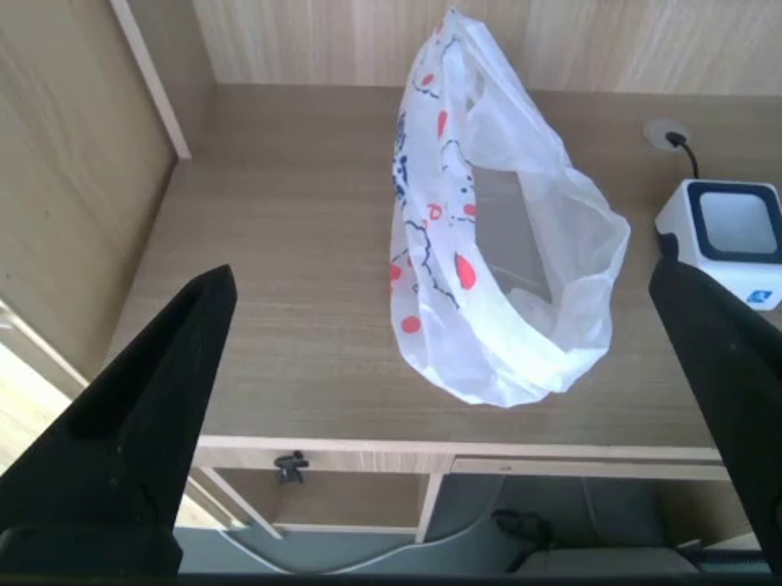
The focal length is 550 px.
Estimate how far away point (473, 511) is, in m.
1.102
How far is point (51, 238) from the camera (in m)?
0.450
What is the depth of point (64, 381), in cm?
49.4
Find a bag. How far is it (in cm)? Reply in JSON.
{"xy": [509, 233], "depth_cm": 56.4}
